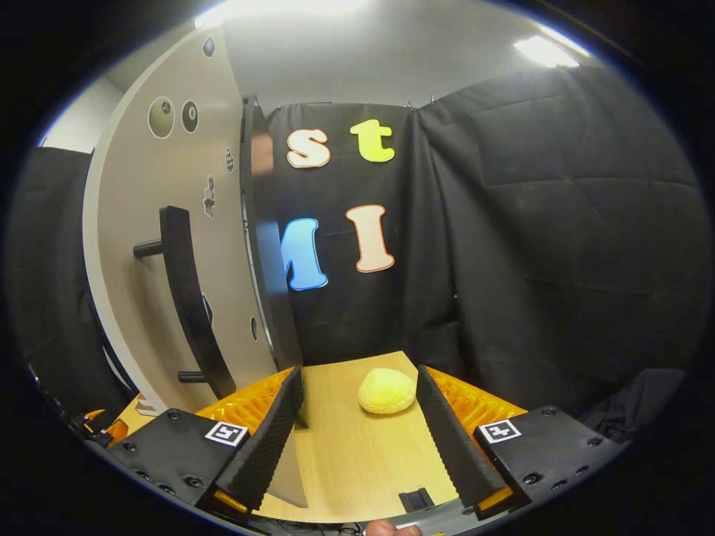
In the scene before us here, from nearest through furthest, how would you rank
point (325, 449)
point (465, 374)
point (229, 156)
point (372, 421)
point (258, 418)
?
point (258, 418) → point (229, 156) → point (325, 449) → point (372, 421) → point (465, 374)

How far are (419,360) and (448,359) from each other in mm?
143

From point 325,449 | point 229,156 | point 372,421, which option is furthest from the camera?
point 372,421

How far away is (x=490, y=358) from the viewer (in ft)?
2.393

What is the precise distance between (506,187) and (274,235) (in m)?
0.749

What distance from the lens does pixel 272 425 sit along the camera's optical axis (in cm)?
7.7

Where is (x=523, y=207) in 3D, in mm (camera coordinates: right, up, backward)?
(531, 225, -611)

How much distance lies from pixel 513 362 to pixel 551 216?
58.2 cm

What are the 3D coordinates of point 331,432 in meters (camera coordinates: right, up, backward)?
(-0.067, -0.481, -0.478)

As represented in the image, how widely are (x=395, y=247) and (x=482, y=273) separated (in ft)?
1.210

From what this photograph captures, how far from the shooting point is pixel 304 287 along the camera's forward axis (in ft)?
2.847

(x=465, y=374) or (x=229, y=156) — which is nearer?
(x=229, y=156)

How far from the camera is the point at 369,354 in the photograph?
97.6 centimetres

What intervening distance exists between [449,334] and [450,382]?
0.908 metres

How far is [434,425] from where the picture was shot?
3.55 inches

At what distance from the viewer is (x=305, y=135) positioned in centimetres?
87.8

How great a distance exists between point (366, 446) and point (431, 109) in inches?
58.10

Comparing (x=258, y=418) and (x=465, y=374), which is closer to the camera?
(x=258, y=418)

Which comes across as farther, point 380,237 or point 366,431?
point 380,237

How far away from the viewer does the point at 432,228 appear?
93.2 centimetres

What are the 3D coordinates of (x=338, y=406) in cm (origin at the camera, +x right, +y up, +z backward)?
(-5.6, -45.9, -59.2)

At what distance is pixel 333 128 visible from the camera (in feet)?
3.007

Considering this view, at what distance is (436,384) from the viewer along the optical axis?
11.0 centimetres
